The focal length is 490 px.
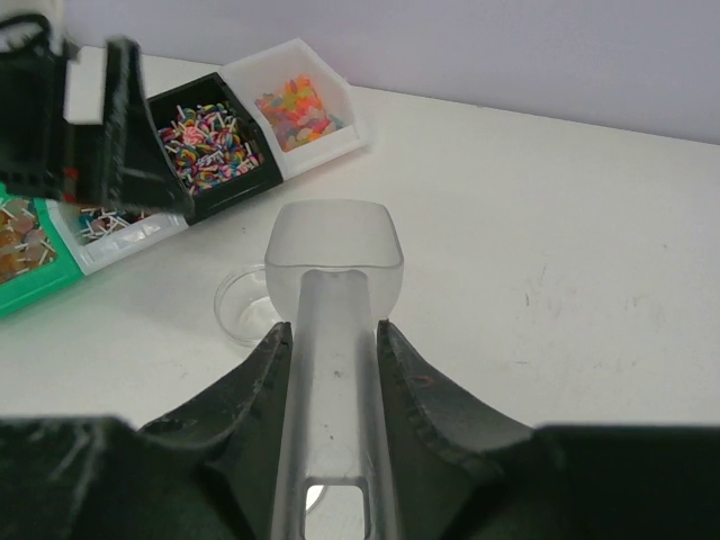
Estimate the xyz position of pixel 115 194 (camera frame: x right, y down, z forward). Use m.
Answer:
(-0.148, -0.046, 0.287)

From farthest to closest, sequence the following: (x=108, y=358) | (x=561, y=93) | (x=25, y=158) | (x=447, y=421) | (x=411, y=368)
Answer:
(x=561, y=93)
(x=108, y=358)
(x=25, y=158)
(x=411, y=368)
(x=447, y=421)

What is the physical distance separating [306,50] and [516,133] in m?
0.29

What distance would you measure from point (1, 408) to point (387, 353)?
1.639 feet

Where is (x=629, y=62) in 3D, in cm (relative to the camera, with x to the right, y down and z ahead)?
(29.8, -23.0, 54.7)

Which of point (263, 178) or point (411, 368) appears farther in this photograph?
point (263, 178)

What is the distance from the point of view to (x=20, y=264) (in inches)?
20.23

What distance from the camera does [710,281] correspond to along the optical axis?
0.48 metres

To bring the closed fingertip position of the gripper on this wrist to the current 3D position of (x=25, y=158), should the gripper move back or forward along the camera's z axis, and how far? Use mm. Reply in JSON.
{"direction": "forward", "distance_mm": 122}

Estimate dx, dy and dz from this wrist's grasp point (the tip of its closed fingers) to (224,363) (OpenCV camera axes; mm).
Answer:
(-124, 72, 313)

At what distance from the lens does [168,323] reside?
0.49m

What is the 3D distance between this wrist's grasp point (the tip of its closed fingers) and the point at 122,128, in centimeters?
21.8

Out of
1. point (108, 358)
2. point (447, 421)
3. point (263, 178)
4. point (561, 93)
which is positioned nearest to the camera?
point (447, 421)

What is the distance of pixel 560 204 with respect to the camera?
54.6 centimetres

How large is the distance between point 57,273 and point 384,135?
1.361 ft

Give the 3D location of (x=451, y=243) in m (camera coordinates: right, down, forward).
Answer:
(0.098, -0.028, 0.526)

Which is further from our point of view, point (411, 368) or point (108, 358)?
point (108, 358)

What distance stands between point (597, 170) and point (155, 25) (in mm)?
670

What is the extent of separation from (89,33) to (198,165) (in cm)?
43.4

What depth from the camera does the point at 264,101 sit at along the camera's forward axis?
646 millimetres

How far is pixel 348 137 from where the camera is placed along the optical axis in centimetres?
58.4

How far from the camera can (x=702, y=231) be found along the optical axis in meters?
0.51

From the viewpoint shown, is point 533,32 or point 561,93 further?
point 561,93

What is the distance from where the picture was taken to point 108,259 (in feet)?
1.66

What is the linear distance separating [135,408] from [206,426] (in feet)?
1.41

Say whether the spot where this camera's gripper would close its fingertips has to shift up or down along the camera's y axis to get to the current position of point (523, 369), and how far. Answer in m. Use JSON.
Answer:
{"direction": "down", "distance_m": 0.070}

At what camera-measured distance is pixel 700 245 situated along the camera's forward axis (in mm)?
501
